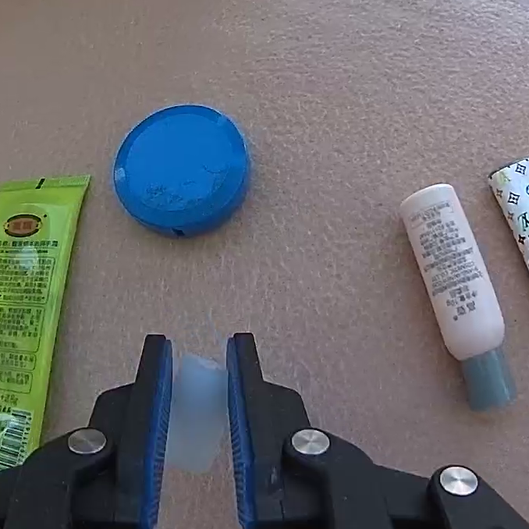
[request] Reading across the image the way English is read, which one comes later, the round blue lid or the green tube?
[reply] The round blue lid
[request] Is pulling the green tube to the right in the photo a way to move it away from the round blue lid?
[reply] No
